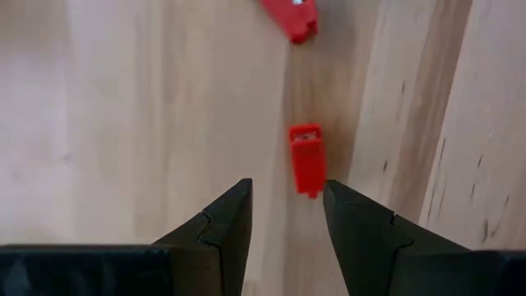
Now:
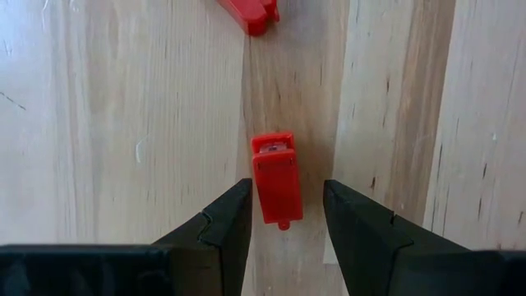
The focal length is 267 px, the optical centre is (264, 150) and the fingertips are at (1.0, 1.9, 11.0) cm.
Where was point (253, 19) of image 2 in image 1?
[297, 34]
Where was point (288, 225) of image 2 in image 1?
[316, 195]
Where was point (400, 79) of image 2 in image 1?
[414, 82]
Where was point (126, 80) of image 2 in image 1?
[193, 77]
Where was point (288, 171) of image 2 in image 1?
[318, 154]
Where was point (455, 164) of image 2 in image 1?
[455, 154]
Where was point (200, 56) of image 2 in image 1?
[252, 59]
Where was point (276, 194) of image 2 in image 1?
[306, 172]
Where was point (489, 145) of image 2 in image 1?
[485, 140]
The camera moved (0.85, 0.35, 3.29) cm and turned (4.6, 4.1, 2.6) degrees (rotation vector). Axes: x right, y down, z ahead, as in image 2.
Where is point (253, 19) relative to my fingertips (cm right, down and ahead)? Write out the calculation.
In image 1: (297, 34)
Lens distortion: small
Without the rotation = (297, 34) rotated by (-4.6, -4.1, -2.6) degrees = (272, 58)
Disparity in y = 58 − 19 = 39 px
Pixels from centre = 58 − 150 = -92 px
Depth = (focal length × move down − pixels from centre × move ahead) / disparity = (267 × 0.35 − (-92) × 3.29) / 39 = (93.45 − (-302.68)) / 39 = 396.13 / 39 = 10.2 cm
Right of the camera = (x − centre x) × depth / focal length = (253 − 264) × 10.2 / 267 = -0.4 cm
Down from the camera = (y − centre y) × depth / focal length = (19 − 150) × 10.2 / 267 = -5.0 cm
Offset = (right, down, depth) − fingertips = (-0.4, -5.0, 10.2) − (1.0, 1.9, 11.0) = (-1.4, -6.9, -0.8) cm
Would closing now pinch that exact spot? no
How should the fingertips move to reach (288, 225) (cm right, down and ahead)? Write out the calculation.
In image 1: (316, 195)
Lens distortion: small, but the point shifts too little to triangulate reliably
Depth by eye ≈ 11.2 cm
Right of the camera = (x − centre x) × depth / focal length = (288 − 264) × 11.2 / 267 = 1.0 cm
Down from the camera = (y − centre y) × depth / focal length = (225 − 150) × 11.2 / 267 = 3.1 cm
Offset = (right, down, depth) − fingertips = (1.0, 3.1, 11.2) − (1.0, 1.9, 11.0) = (0.0, 1.2, 0.2) cm
Would closing now pinch that exact spot? maybe
